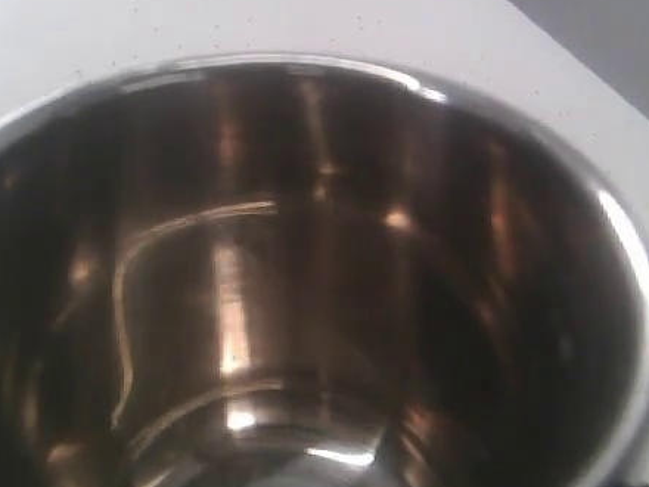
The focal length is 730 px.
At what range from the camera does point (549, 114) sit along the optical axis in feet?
1.447

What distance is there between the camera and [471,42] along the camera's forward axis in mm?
469

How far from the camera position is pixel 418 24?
1.536 feet

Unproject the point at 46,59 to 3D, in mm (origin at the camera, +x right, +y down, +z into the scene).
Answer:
(-148, -98, 382)

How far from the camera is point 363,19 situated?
0.459m

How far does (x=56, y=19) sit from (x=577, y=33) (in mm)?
344

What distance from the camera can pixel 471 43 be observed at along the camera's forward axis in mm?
468

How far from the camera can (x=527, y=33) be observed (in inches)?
19.20

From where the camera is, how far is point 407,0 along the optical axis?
48.1cm

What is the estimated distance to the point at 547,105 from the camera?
0.446 m

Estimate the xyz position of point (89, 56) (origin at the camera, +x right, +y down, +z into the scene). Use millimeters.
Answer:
(-127, -101, 390)
